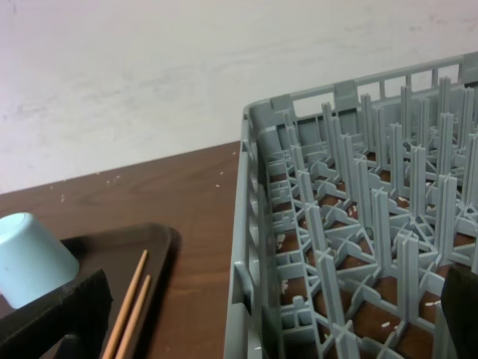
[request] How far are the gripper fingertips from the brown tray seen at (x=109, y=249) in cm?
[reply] approx. 37.8 centimetres
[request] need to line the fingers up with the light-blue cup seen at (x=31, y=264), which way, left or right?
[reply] left
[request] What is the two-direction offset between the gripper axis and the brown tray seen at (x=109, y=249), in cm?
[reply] left by 21.1 centimetres, down by 18.0 centimetres
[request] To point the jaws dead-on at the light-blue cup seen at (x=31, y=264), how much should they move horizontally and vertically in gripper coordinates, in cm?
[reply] left by 25.7 centimetres, down by 15.1 centimetres
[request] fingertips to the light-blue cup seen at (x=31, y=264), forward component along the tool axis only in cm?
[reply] approx. 19.3 centimetres
